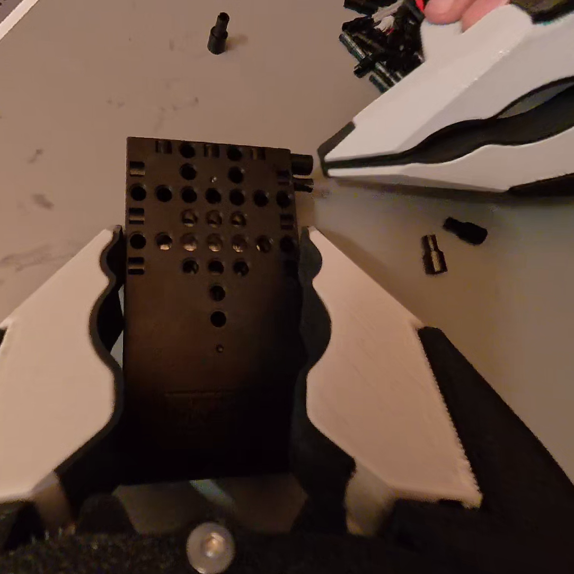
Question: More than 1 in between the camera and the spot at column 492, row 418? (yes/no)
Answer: yes

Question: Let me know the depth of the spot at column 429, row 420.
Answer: 7.8 cm

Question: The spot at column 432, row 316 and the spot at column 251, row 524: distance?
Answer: 10.5 cm

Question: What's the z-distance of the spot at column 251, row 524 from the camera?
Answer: 14.1 cm

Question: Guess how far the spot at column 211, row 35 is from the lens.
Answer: 17.0 cm

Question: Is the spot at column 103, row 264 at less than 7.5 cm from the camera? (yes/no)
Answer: no

